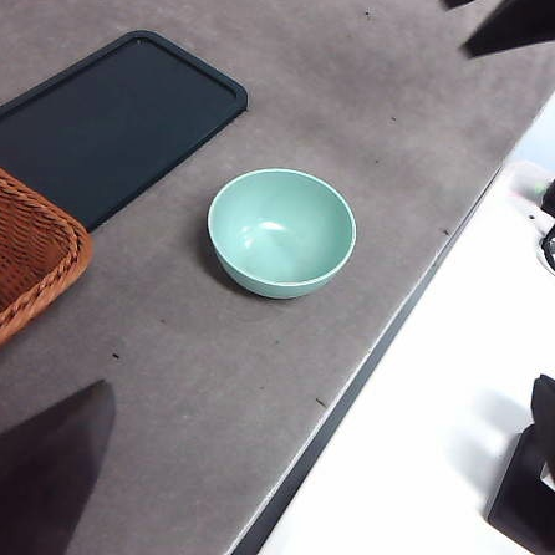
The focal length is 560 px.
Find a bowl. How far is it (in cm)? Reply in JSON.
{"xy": [281, 230], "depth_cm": 51.4}
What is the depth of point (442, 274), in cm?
52.1
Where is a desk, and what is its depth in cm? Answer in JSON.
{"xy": [390, 107], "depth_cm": 64.5}
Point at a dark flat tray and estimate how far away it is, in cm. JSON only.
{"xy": [103, 122], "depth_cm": 55.3}
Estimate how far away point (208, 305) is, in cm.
46.3
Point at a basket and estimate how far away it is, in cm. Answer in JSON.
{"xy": [6, 258], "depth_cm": 44.6}
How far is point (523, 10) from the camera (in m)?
0.332
